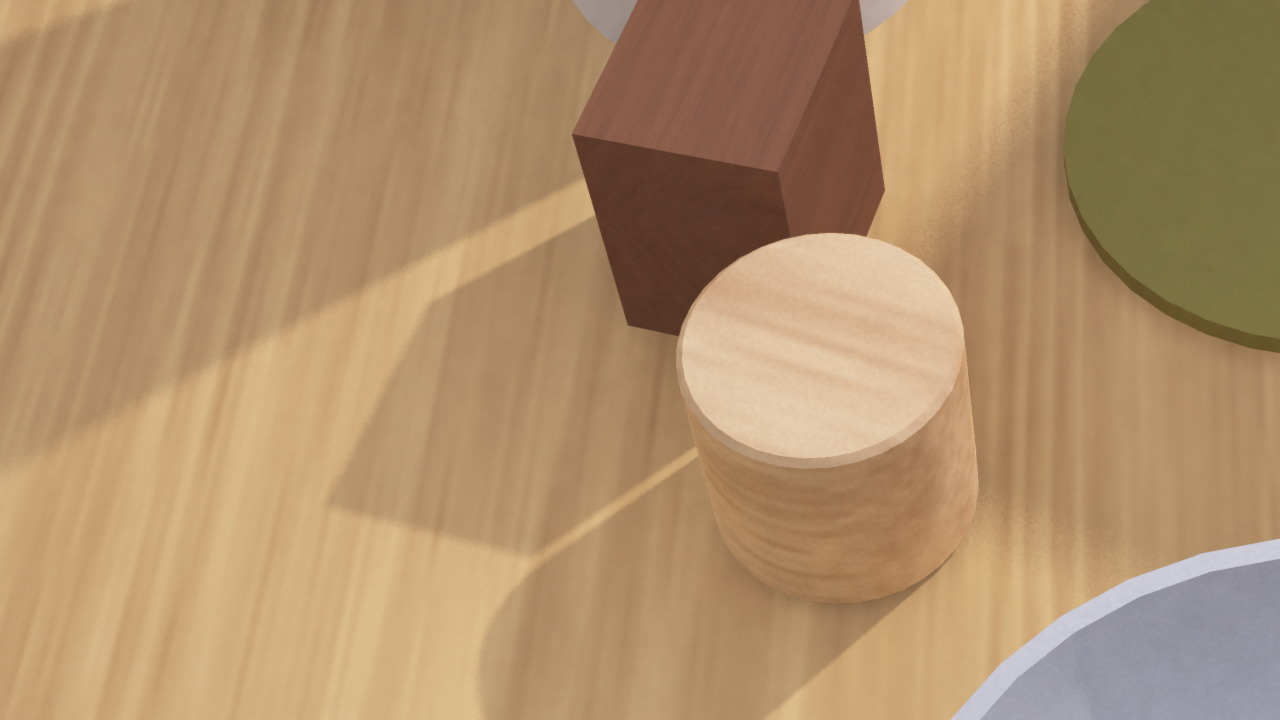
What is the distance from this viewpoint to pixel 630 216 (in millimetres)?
387

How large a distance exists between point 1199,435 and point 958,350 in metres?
0.055

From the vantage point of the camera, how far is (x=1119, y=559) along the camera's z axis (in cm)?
37.2

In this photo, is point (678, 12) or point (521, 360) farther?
point (521, 360)

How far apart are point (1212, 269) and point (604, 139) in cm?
10.4

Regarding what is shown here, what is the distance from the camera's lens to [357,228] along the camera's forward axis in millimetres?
438

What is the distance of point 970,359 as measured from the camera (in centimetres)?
39.8

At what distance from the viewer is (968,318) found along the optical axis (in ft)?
1.323

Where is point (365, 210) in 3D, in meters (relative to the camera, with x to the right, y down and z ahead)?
(-0.050, -0.027, 0.440)

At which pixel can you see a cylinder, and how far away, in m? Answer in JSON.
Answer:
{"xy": [832, 415], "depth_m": 0.347}

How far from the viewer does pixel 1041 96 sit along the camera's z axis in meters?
0.429

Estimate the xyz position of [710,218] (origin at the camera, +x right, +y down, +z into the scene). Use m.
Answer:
(0.011, -0.022, 0.379)

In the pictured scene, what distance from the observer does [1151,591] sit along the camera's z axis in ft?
1.058

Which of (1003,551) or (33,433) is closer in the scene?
(1003,551)

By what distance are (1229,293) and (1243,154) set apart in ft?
0.097

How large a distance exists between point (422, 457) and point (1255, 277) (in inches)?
5.56

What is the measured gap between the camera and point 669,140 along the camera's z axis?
1.213ft

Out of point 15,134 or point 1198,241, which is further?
point 15,134
